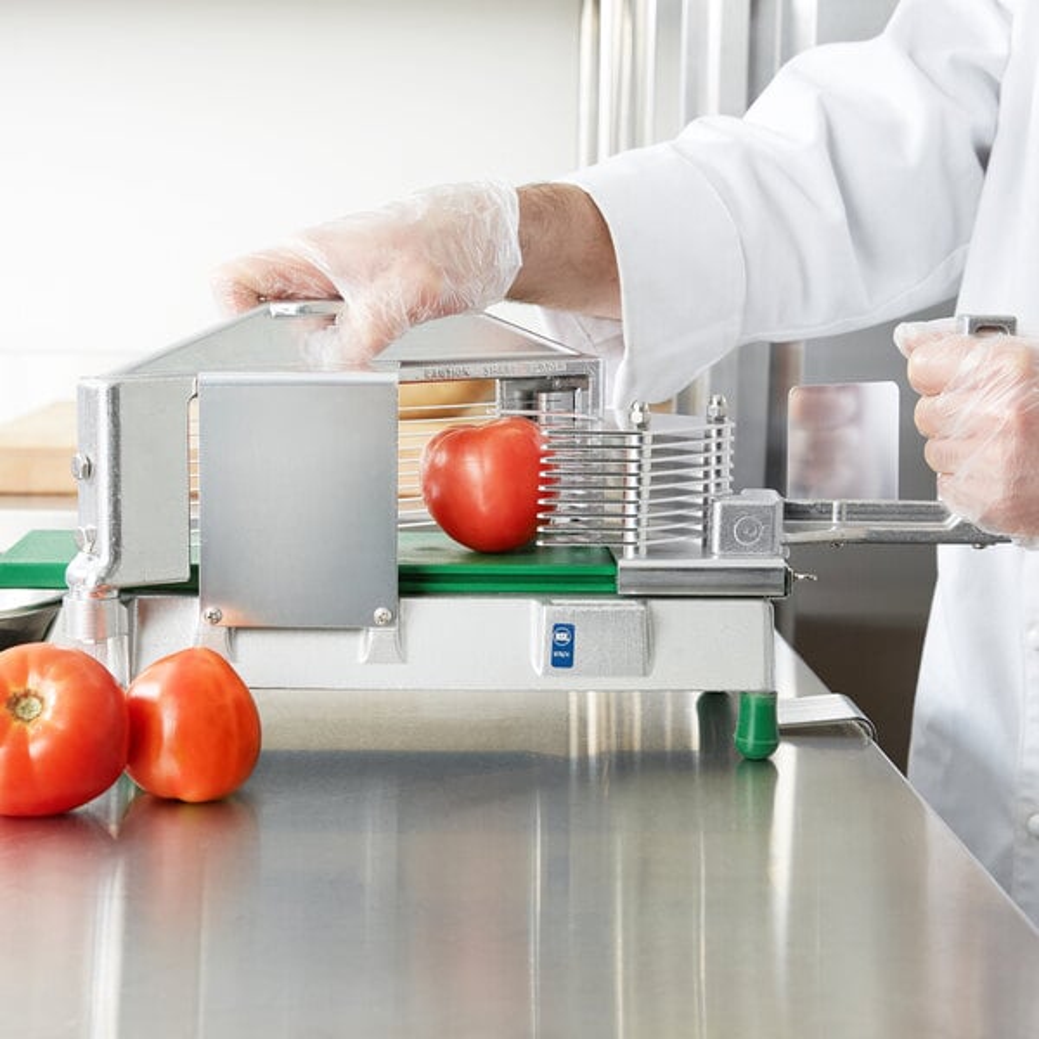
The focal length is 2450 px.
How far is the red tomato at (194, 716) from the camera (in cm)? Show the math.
Opposite edges: (194, 647), (194, 804)
Real size ≈ 7.6 cm
Size in the image = 804 - 647 = 157 px
Distance = focal length * real size / size in the image = 2450 * 7.6 / 157 = 118.6 cm
